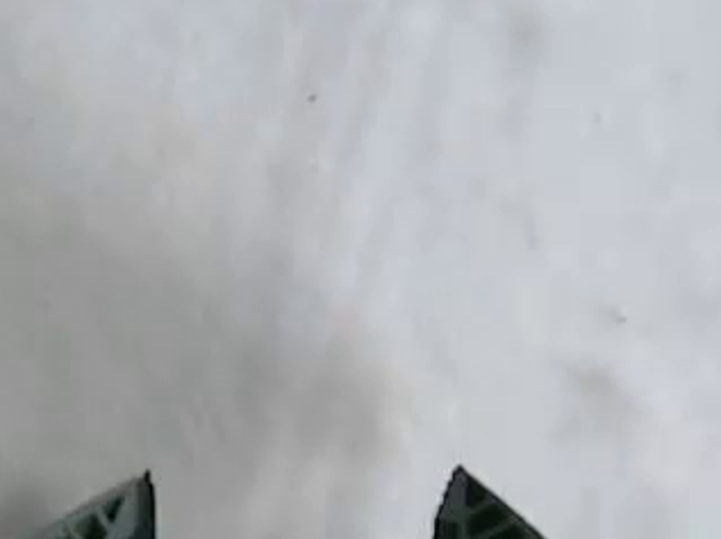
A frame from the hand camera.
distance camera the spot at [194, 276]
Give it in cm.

The depth is 12.7 centimetres.

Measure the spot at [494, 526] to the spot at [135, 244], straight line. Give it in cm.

5.3 centimetres or so.

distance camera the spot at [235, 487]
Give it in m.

Roughly 0.131 metres.

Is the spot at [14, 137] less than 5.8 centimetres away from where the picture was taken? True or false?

false

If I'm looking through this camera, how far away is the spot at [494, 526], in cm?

Its depth is about 11.5 centimetres.

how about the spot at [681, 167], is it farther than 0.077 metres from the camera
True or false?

true

